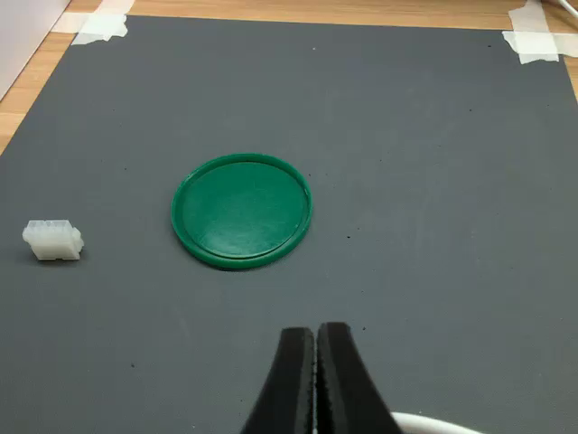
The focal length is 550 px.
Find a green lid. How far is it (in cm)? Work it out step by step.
Pixel: (243, 210)
Edge pixels: (171, 211), (312, 211)
Span in the image = 312 - 171 = 141 px
True span ≈ 8.5 cm
Distance = focal length · true span / span in the image = 550 · 8.5 / 141 = 33.2 cm
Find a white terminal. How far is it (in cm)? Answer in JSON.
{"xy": [53, 241], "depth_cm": 30.9}
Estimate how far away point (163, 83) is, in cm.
41.9
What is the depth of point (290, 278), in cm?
30.6
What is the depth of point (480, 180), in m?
0.34
